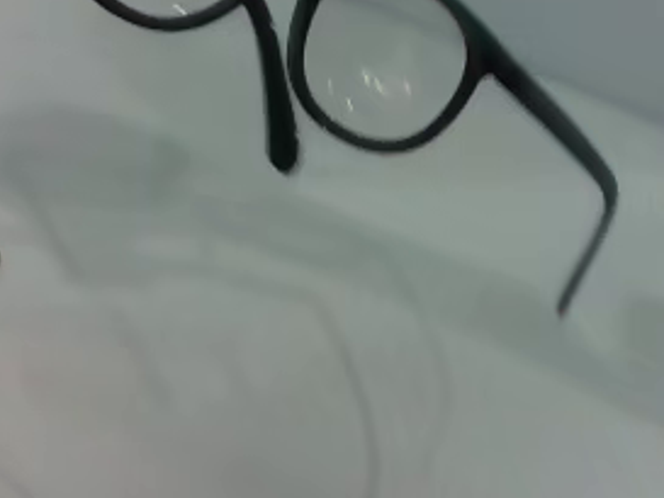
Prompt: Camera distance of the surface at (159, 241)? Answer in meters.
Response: 0.500 meters

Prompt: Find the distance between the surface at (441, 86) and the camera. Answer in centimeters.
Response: 78.6 centimeters

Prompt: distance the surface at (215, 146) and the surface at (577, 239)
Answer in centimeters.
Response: 15.9 centimeters

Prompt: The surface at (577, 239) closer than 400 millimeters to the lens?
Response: Nope

